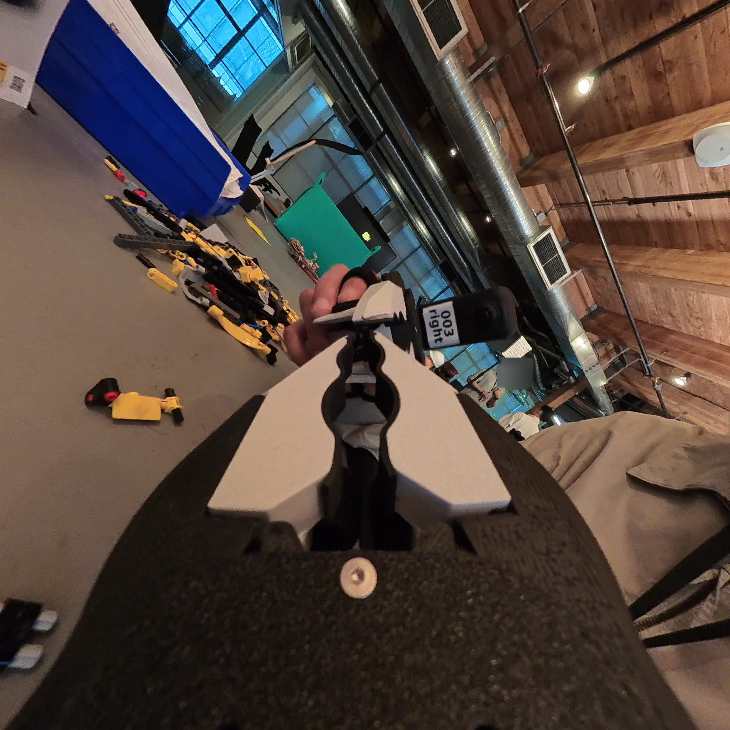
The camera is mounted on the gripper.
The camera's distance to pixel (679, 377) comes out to 3.77 meters.
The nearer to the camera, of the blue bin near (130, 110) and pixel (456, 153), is the blue bin near (130, 110).
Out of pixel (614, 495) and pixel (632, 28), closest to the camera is pixel (614, 495).
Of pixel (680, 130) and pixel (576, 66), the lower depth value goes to pixel (680, 130).
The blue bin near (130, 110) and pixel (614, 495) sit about 0.70 meters from each other.
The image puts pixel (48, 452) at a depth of 0.12 meters.
